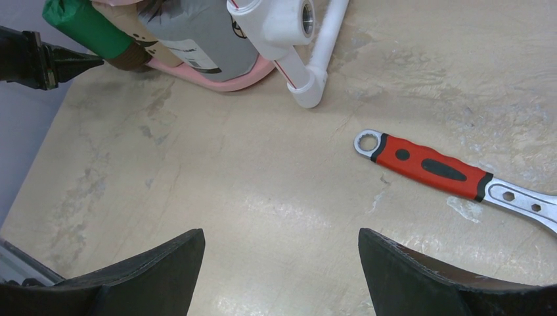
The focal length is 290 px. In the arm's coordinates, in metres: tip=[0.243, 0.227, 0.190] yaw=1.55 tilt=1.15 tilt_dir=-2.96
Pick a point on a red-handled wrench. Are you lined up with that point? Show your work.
Red-handled wrench: pixel (437, 170)
Going straight down, the gripper lands at: (347, 252)
Gap right in the picture ≈ 0.098 m
Gap up in the picture ≈ 0.071 m
Picture right, in the arm's axes = (cos(yaw), sin(yaw)) = (cos(1.55), sin(1.55)) = (0.021, 1.000)
Picture up, in the arm's axes = (-sin(yaw), cos(yaw)) = (-1.000, 0.021)
Move = gap right × picture right + gap up × picture up = 0.098 × (0.021, 1.000) + 0.071 × (-1.000, 0.021) = (-0.069, 0.099) m
New position = tip + move = (0.243, 0.227) + (-0.069, 0.099) = (0.174, 0.326) m
Distance to move = √((-0.069)² + 0.099²) = 0.121 m
Lined up (within 0.02 m)? 0.121 ≥ 0.02, so no
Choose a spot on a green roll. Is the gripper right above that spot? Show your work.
Green roll: pixel (72, 16)
Going straight down, the gripper lands at: (347, 252)
Gap right in the picture ≈ -0.308 m
Gap up in the picture ≈ 0.302 m
Picture right, in the arm's axes = (cos(yaw), sin(yaw)) = (cos(1.55), sin(1.55)) = (0.021, 1.000)
Picture up, in the arm's axes = (-sin(yaw), cos(yaw)) = (-1.000, 0.021)
Move = gap right × picture right + gap up × picture up = -0.308 × (0.021, 1.000) + 0.302 × (-1.000, 0.021) = (-0.308, -0.302) m
New position = tip + move = (0.243, 0.227) + (-0.308, -0.302) = (-0.065, -0.075) m
Distance to move = √((-0.308)² + (-0.302)²) = 0.431 m
Lined up (within 0.02 m)? 0.431 ≥ 0.02, so no
